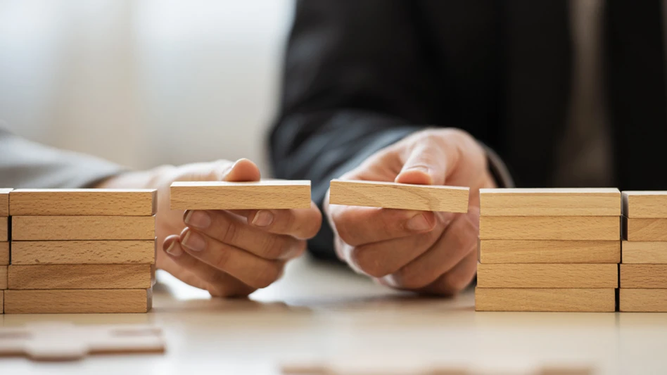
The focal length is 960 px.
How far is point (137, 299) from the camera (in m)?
0.496
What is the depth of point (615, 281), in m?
0.495
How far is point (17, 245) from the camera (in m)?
0.489
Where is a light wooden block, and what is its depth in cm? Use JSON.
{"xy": [78, 301], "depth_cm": 49.2}
